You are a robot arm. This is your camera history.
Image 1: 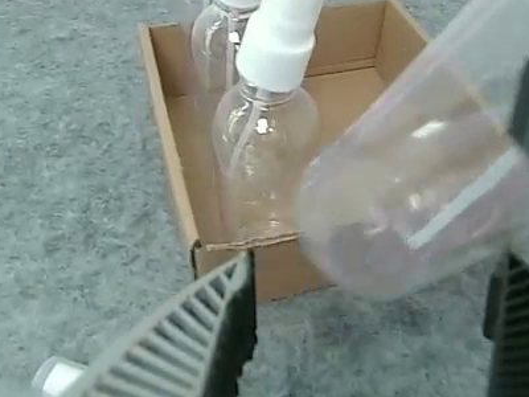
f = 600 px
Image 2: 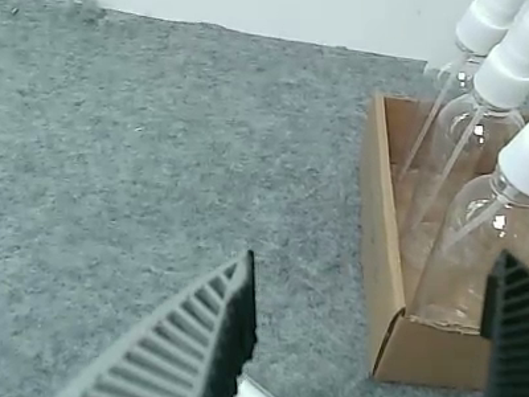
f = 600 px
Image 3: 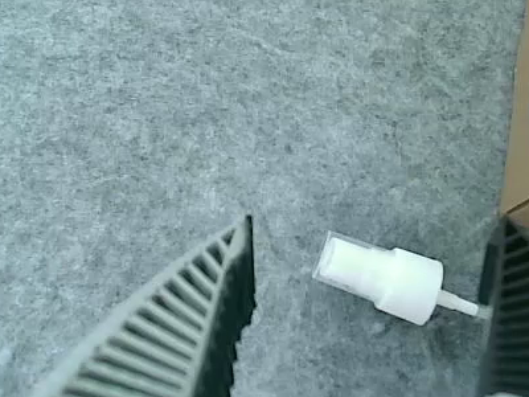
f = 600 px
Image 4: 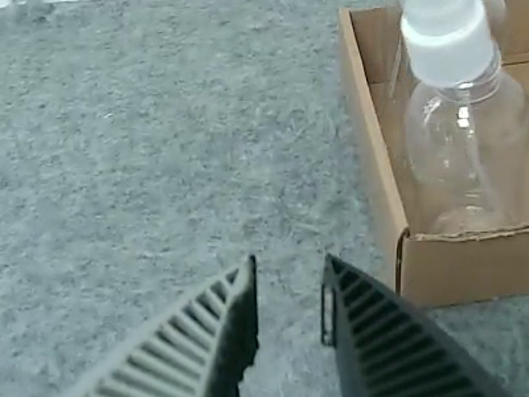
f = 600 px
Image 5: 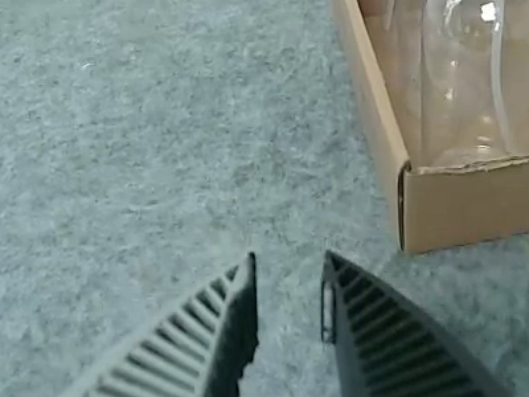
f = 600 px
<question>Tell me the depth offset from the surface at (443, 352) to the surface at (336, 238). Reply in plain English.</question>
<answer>The surface at (336, 238) sits deeper in the scene than the surface at (443, 352), by 6.0 in.</answer>
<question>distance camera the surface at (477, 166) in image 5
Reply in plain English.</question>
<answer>Measured from the camera, the surface at (477, 166) in image 5 is 7.6 in away.</answer>
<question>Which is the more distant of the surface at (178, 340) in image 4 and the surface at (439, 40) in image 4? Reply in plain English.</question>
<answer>Of the pair the surface at (178, 340) in image 4 and the surface at (439, 40) in image 4, the one farther out is the surface at (439, 40) in image 4.</answer>
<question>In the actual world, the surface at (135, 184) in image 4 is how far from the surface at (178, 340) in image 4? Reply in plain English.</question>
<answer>The actual distance between the surface at (135, 184) in image 4 and the surface at (178, 340) in image 4 is close to 9.5 in.</answer>
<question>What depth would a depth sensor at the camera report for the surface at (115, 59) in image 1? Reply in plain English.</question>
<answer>Measured from the camera, the surface at (115, 59) in image 1 is 17.1 in away.</answer>
